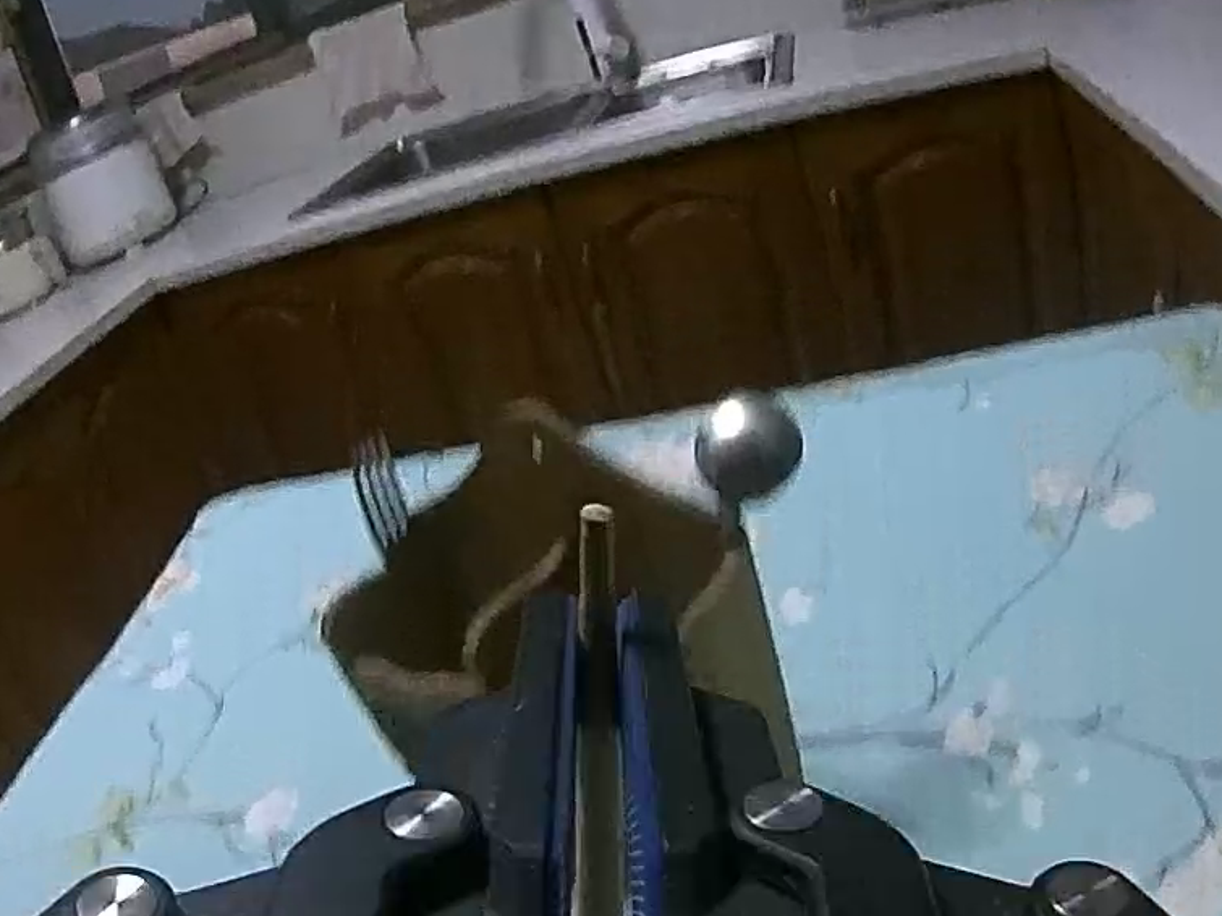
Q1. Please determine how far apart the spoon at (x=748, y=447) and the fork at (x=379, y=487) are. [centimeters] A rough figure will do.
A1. 15 cm or so.

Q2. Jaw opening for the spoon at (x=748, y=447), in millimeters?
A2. Around 35 mm, I'd say.

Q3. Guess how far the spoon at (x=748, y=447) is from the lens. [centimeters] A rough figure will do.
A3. It's 31 cm away.

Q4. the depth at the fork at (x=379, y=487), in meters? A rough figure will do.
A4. The depth is 0.38 m.

